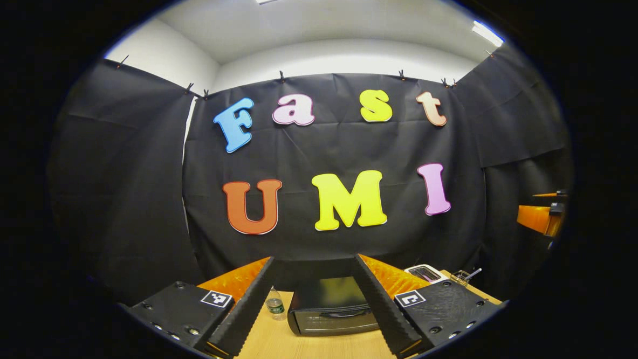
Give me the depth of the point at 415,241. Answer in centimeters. 69.8 centimeters
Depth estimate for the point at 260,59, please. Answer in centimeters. 102.3 centimeters
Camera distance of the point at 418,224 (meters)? 0.702 meters
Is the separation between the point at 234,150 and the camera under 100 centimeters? yes
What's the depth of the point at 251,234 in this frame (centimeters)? 71.9 centimeters
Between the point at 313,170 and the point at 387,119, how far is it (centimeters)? 50.4 centimeters
